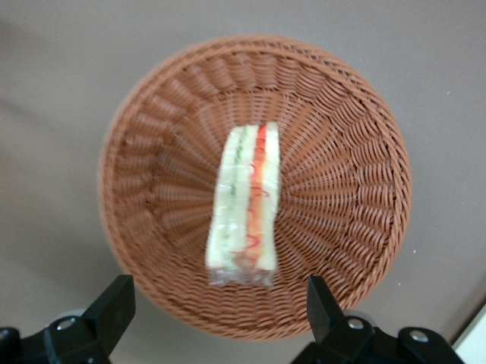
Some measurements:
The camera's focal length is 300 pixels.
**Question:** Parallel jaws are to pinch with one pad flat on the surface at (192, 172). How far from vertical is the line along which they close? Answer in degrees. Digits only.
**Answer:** 5

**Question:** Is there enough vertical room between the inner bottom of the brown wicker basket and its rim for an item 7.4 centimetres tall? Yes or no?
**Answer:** no

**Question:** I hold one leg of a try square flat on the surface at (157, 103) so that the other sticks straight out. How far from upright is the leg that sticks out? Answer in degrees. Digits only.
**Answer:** 52

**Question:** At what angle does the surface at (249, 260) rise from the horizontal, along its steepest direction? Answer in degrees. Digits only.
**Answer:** 6

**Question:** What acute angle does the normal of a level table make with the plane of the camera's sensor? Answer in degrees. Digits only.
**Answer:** 78

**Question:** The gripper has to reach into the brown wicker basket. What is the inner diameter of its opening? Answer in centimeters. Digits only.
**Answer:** 26.9

